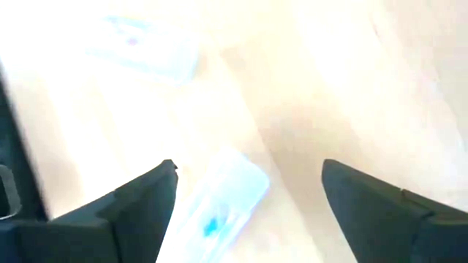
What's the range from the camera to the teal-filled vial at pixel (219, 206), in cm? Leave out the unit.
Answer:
12.4
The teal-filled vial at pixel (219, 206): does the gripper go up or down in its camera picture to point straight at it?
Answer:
down
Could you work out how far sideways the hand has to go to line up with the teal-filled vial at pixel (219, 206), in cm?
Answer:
left 1.8
